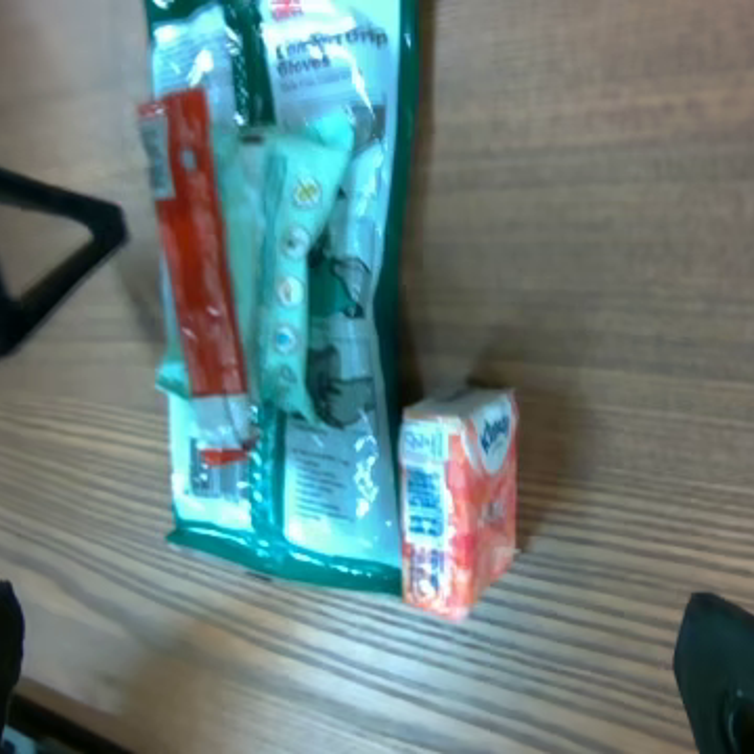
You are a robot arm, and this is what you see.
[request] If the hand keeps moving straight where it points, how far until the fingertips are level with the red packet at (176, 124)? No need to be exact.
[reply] About 0.21 m along the axis.
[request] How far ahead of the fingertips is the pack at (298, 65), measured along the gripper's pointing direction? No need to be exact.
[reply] Looks like 0.23 m.
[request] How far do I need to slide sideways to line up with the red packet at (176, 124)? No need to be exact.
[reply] Estimate: 0.07 m to the left.
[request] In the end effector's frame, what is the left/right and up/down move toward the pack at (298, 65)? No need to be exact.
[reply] The gripper should go 0.02 m to the left and 0.07 m up.
